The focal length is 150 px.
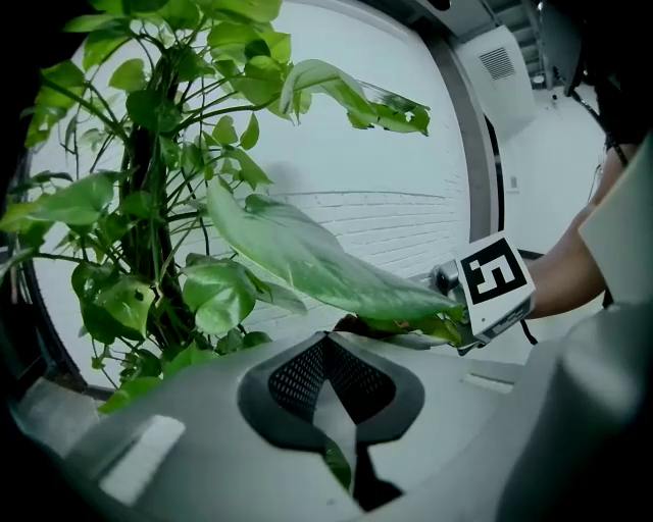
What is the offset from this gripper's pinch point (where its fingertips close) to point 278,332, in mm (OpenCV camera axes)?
(-237, 300, 562)

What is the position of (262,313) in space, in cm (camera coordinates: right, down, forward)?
(-27.9, 24.1, 62.6)

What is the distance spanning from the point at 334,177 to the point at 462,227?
132.8 centimetres

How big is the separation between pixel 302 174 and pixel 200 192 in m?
0.391

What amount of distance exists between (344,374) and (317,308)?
2.186 feet

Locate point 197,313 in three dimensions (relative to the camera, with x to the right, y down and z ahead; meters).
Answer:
(-0.136, 0.058, 0.129)

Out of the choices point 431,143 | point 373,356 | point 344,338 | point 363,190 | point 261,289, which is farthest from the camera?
point 431,143

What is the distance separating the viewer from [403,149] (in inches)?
28.38

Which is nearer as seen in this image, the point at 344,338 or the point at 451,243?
the point at 344,338

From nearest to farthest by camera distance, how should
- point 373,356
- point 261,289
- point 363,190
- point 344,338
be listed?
point 373,356 → point 344,338 → point 261,289 → point 363,190

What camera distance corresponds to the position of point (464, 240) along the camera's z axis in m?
1.188

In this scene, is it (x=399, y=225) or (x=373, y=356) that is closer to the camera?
(x=373, y=356)

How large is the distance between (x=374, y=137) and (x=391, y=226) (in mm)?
480

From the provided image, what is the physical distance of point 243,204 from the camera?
0.507 metres

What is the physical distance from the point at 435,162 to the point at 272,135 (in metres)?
1.048

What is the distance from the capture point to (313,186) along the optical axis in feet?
1.955

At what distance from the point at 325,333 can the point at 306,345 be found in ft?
0.065

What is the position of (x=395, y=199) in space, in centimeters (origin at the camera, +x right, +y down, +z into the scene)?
(37.3, -32.2, 76.3)

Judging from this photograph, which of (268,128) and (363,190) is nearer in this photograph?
(268,128)

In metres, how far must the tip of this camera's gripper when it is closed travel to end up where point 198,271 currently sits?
0.159

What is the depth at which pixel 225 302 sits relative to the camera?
143mm

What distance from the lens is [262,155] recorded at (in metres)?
0.495

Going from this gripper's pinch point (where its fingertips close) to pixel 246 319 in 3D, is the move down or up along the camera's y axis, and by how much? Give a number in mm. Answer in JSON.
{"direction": "down", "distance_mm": 213}

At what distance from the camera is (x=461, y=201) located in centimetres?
105.7

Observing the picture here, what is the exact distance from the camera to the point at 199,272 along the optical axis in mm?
143

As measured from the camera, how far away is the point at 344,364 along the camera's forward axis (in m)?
0.082

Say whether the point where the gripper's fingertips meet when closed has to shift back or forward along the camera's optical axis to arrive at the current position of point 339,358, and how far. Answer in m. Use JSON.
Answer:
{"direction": "back", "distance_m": 0.022}
